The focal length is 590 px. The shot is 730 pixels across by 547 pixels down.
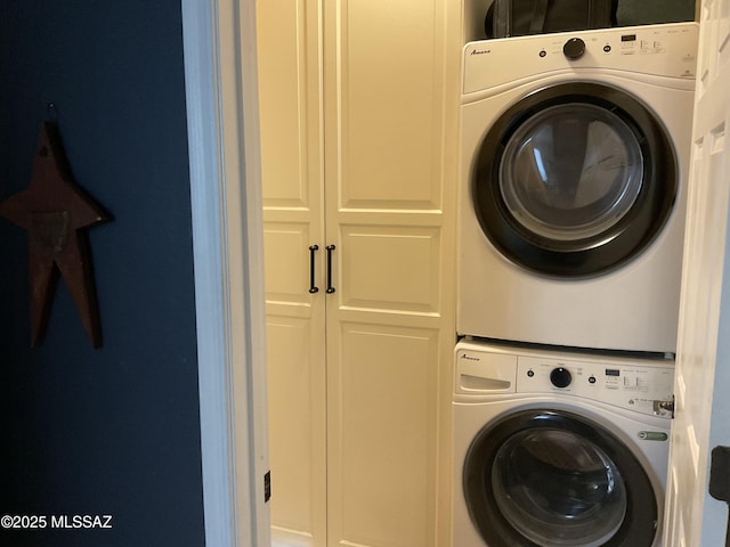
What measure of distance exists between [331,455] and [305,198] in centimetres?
100

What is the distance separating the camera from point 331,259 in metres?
2.19

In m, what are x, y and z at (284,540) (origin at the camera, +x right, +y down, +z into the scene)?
(-0.33, 1.10, 2.43)

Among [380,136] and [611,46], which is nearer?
[611,46]

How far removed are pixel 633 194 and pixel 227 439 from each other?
4.09 feet

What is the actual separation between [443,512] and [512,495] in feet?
1.41

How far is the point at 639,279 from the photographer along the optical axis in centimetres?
162

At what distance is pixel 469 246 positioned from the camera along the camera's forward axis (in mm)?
1783

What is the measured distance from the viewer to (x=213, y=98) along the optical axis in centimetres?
91

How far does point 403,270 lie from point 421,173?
0.35 meters

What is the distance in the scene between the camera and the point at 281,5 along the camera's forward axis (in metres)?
2.12

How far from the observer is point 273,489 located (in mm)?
2416

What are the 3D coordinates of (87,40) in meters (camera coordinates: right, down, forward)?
(-0.47, -0.40, 1.00)

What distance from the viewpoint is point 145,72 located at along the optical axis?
968 millimetres

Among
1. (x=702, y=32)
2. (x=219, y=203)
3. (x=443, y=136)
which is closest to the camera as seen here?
(x=219, y=203)

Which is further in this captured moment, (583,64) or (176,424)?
(583,64)

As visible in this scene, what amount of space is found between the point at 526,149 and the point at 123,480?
1.34m

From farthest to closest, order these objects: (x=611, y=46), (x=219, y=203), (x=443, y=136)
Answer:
(x=443, y=136)
(x=611, y=46)
(x=219, y=203)

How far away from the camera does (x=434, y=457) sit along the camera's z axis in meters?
2.15

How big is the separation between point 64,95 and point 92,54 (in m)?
0.09

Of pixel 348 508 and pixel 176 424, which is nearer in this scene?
pixel 176 424

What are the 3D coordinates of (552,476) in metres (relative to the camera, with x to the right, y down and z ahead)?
(0.57, 0.62, 1.78)

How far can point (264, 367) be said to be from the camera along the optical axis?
41.2 inches
